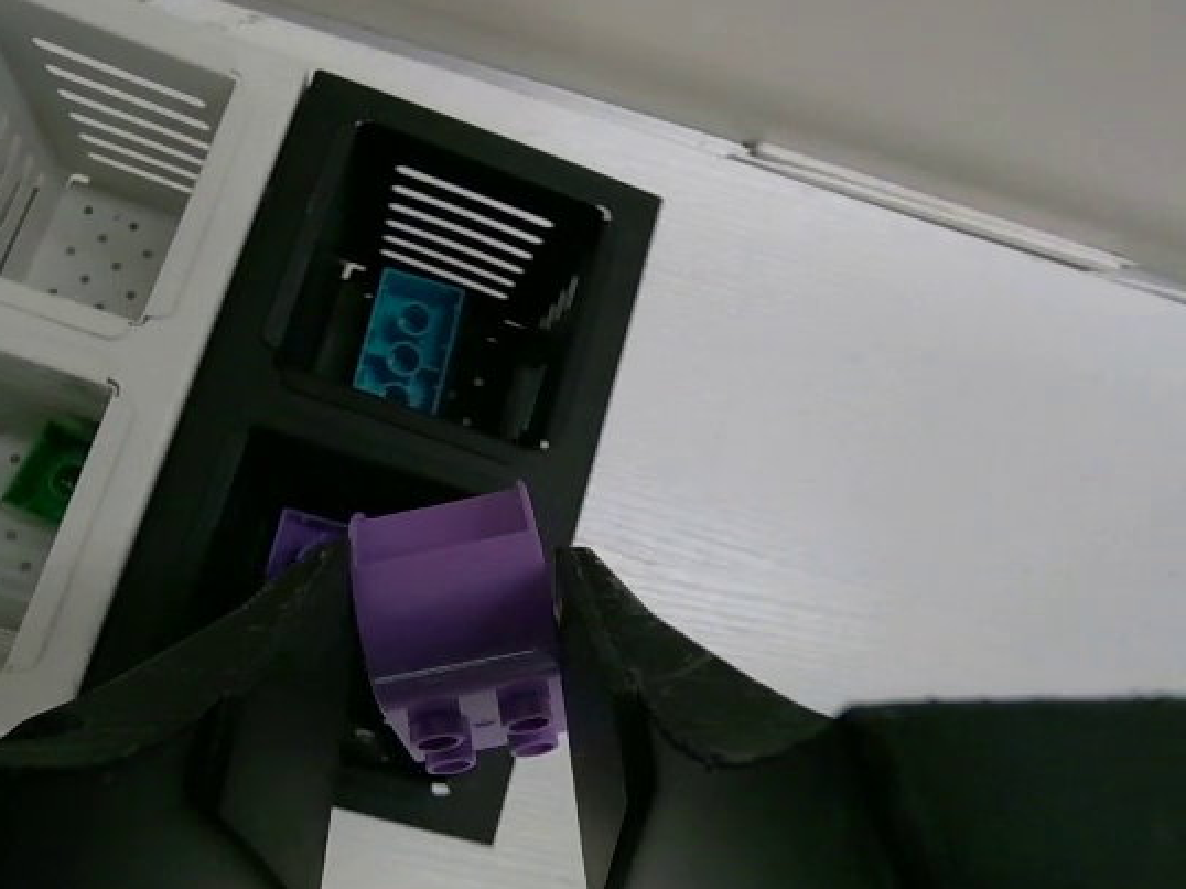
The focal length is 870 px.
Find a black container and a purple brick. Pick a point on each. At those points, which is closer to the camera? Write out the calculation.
Black container: at (587, 336), depth ~ 24.4 cm
Purple brick: at (448, 601), depth ~ 13.7 cm
Comparison: 13.7 < 24.4
Closer to the camera: purple brick
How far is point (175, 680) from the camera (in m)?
0.088
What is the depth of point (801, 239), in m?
0.414
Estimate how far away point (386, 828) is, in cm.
33.6
